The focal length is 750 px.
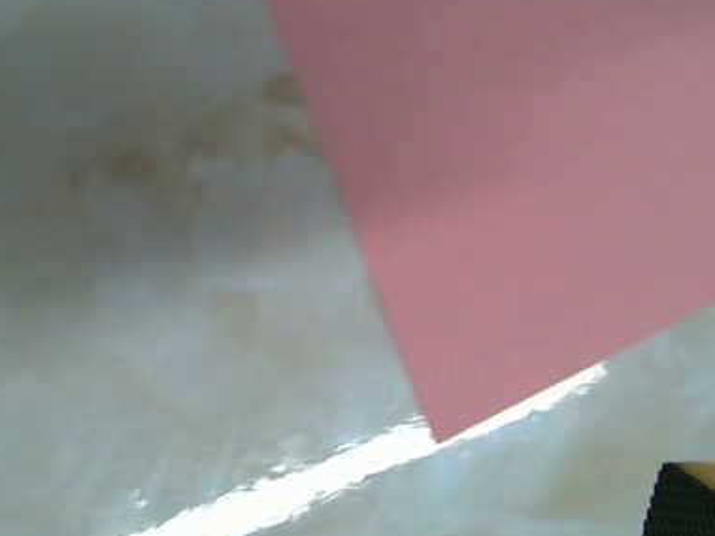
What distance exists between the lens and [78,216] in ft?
0.489

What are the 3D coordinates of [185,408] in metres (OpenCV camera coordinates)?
(-0.038, 0.031, 0.162)

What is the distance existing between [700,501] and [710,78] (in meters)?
0.135

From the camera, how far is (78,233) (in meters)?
0.149

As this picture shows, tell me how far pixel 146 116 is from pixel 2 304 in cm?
4.9

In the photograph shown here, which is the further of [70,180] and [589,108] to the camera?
[589,108]

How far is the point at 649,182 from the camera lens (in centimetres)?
19.0

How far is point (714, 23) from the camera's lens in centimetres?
19.0

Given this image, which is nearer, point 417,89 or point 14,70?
point 14,70

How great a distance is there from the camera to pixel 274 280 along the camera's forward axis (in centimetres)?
16.4

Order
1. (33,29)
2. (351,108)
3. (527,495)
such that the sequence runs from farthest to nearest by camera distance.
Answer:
(527,495), (351,108), (33,29)

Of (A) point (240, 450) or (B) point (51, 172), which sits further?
(A) point (240, 450)

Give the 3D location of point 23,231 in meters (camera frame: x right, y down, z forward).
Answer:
(-0.068, -0.007, 0.146)

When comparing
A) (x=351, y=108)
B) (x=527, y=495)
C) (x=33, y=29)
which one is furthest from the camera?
(x=527, y=495)

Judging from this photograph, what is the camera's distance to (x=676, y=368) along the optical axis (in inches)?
7.90

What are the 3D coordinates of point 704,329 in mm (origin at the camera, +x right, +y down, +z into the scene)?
(89, 15, 202)

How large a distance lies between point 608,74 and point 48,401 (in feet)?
0.489

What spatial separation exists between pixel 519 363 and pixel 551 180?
45 millimetres

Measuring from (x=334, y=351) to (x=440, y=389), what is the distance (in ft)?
0.093

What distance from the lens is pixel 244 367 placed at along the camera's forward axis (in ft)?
0.541

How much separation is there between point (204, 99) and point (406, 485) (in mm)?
102

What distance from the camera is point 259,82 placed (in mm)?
157

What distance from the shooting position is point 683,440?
20.5cm
